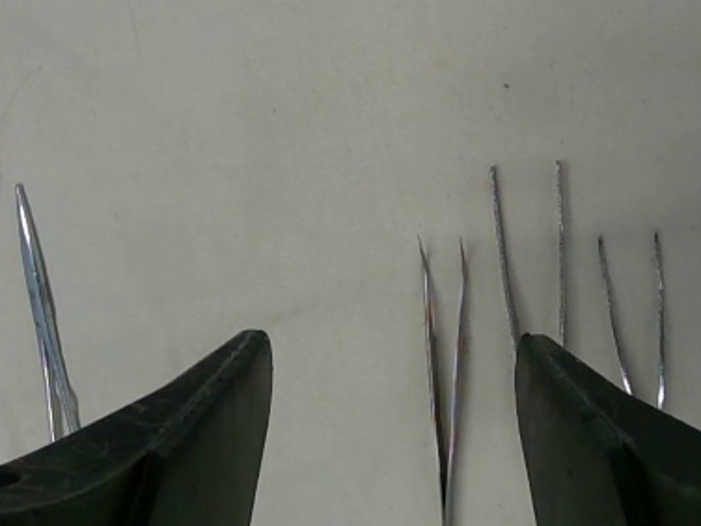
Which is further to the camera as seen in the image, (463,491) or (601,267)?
(463,491)

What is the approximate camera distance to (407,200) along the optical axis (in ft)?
0.783

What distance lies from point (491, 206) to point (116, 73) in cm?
14.5

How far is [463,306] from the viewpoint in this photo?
0.240 metres

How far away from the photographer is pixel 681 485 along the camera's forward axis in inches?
2.70

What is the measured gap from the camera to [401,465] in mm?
263

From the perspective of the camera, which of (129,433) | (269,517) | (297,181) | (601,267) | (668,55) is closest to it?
(129,433)

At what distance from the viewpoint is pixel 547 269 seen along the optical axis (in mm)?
227

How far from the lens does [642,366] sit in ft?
0.729

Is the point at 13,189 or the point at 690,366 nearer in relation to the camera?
the point at 690,366

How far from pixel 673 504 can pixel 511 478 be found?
0.194 m

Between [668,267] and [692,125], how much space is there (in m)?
0.042

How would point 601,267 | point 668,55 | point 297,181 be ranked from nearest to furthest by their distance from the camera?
1. point 668,55
2. point 601,267
3. point 297,181

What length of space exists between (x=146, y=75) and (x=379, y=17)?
0.090 m

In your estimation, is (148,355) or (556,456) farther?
(148,355)

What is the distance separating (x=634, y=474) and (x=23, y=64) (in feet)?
0.909

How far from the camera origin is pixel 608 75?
207 mm

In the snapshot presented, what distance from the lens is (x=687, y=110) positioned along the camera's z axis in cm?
20.1

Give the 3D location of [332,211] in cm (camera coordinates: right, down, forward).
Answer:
(-0.6, -1.7, 25.0)

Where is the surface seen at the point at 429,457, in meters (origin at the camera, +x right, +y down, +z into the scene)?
(0.028, 0.068, 0.258)

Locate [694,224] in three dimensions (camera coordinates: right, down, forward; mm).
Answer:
(100, -11, 207)

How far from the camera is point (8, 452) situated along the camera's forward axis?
0.339m

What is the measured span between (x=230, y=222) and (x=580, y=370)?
0.567 feet
